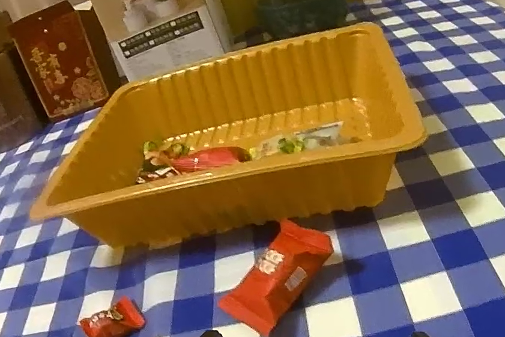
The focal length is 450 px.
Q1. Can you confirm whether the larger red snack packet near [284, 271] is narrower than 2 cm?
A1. nope

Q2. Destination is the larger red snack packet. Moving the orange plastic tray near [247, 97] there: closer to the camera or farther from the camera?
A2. closer

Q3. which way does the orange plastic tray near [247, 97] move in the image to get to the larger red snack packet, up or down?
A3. down

